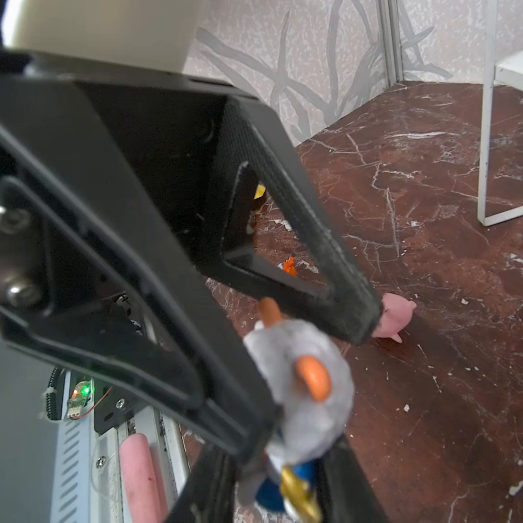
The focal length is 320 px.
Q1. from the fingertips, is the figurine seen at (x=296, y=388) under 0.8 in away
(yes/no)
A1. No

